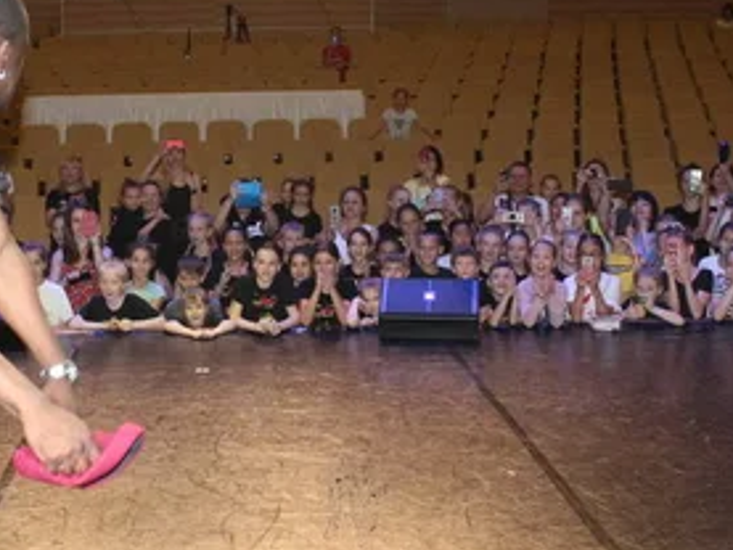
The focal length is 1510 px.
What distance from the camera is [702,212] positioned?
10622 millimetres

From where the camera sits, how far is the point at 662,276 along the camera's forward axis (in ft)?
30.4

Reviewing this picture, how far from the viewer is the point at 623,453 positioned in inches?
231

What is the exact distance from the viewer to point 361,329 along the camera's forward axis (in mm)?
8941

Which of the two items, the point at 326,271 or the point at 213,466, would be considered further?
the point at 326,271

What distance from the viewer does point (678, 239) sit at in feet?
30.3

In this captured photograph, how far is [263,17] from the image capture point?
1996 centimetres

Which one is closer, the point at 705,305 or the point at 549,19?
the point at 705,305

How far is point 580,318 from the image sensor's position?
9.10 m

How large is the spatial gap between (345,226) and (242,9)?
34.4ft

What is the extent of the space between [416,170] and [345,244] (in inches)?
83.0

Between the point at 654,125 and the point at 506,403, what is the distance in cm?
700

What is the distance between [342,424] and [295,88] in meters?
8.35

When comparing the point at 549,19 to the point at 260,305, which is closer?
the point at 260,305

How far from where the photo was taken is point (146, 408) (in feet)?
21.8

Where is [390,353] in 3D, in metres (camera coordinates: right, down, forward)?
(0.12, 0.42, 8.14)

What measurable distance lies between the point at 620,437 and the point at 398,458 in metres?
0.97

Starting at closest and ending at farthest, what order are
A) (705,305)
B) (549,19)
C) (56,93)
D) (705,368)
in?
(705,368)
(705,305)
(56,93)
(549,19)

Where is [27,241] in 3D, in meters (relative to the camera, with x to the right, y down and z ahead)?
(-2.15, -0.21, 9.48)

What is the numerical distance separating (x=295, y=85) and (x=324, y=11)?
5773 millimetres

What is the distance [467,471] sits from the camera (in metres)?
5.55

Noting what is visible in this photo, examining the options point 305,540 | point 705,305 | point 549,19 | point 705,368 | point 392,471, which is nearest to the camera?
point 305,540

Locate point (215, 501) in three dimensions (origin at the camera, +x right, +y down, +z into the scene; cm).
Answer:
(-51, 76, 509)
